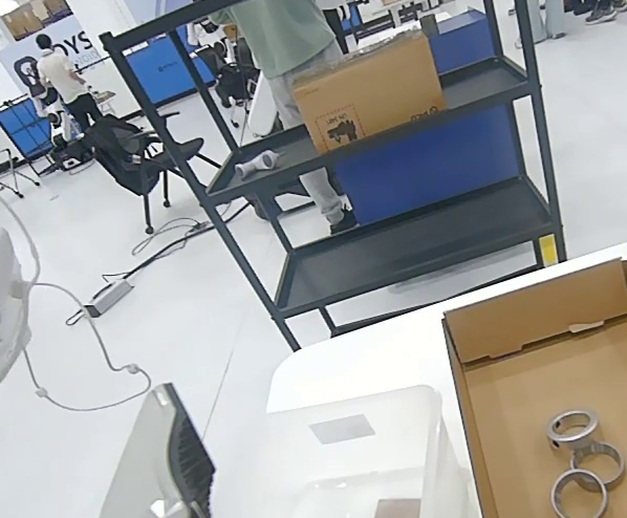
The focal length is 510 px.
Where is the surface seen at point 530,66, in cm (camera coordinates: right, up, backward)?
(45.5, 40.6, -104.4)

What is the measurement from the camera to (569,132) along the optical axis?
106.16 inches

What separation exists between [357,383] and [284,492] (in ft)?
0.545

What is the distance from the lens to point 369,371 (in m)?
0.627

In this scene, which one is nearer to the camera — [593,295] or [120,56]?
[593,295]

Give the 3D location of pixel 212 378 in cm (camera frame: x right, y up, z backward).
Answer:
(-40.1, -48.7, -217.9)

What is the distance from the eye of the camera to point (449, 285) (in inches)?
72.98

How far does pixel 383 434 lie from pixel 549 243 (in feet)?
4.828

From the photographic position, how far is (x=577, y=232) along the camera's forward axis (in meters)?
1.877

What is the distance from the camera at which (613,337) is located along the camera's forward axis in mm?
487

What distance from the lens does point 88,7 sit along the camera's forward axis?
653.2 centimetres

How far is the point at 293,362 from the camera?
720 millimetres

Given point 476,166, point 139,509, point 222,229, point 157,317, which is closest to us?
point 139,509

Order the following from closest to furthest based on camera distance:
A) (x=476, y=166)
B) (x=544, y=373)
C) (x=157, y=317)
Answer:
(x=544, y=373) → (x=476, y=166) → (x=157, y=317)

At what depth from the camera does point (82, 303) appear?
3.461 metres

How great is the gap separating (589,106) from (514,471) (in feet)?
10.169

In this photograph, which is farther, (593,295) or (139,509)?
(593,295)

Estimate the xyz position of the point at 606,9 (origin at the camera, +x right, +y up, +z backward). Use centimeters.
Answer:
(262.6, 227.5, -440.7)

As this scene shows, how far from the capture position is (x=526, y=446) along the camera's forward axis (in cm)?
42.9

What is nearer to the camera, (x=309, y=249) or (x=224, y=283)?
(x=309, y=249)

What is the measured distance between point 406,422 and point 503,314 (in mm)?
177

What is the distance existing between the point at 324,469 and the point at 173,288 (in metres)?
2.725

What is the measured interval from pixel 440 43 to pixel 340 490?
1.467m
